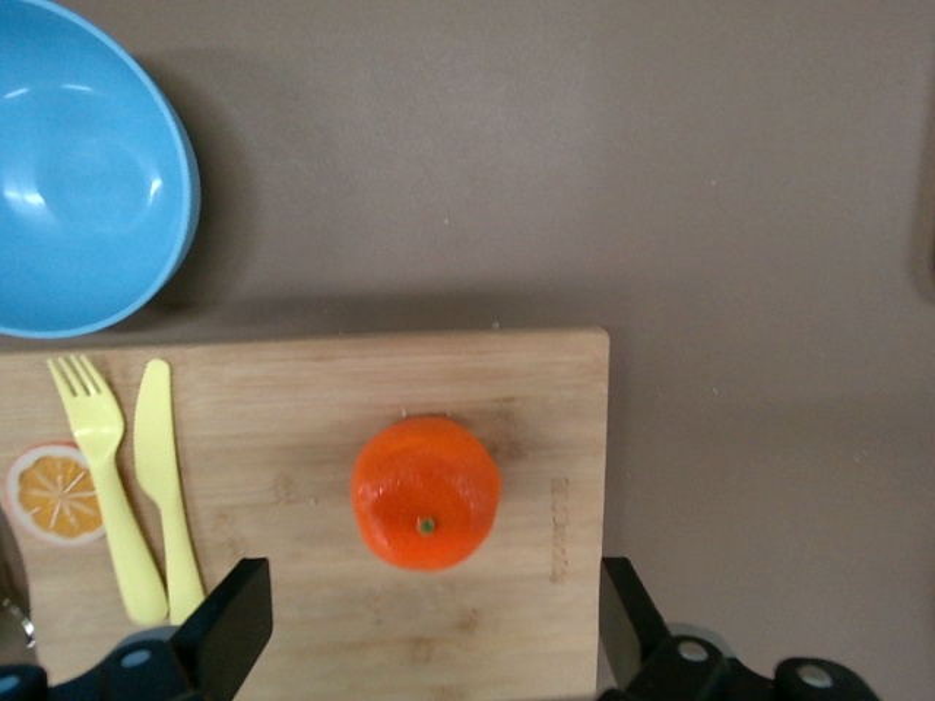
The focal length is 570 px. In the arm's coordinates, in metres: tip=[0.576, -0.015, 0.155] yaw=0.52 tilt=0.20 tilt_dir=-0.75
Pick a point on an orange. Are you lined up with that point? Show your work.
Orange: at (425, 492)
Spot straight below the gripper: (436, 399)
Gap right in the picture ≈ -0.006 m
Gap up in the picture ≈ -0.024 m
Picture right, in the arm's axes = (cos(yaw), sin(yaw)) = (cos(0.52), sin(0.52)) = (0.868, 0.497)
Picture up, in the arm's axes = (-sin(yaw), cos(yaw)) = (-0.497, 0.868)
Move = gap right * picture right + gap up * picture up = -0.006 * (0.868, 0.497) + (-0.024) * (-0.497, 0.868) = (0.007, -0.024) m
New position = tip + move = (0.576, -0.015) + (0.007, -0.024) = (0.583, -0.039) m
Length of the move = sqrt(0.007^2 + (-0.024)^2) = 0.025 m
Lined up (within 0.02 m)? 0.025 >= 0.02, so no
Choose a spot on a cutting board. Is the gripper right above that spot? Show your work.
Cutting board: at (541, 437)
Spot straight below the gripper: (436, 399)
Gap right in the picture ≈ 0.057 m
Gap up in the picture ≈ -0.023 m
Picture right, in the arm's axes = (cos(yaw), sin(yaw)) = (cos(0.52), sin(0.52)) = (0.868, 0.497)
Picture up, in the arm's axes = (-sin(yaw), cos(yaw)) = (-0.497, 0.868)
Move = gap right * picture right + gap up * picture up = 0.057 * (0.868, 0.497) + (-0.023) * (-0.497, 0.868) = (0.061, 0.008) m
New position = tip + move = (0.576, -0.015) + (0.061, 0.008) = (0.637, -0.007) m
Length of the move = sqrt(0.061^2 + 0.008^2) = 0.062 m
Lined up (within 0.02 m)? 0.062 >= 0.02, so no
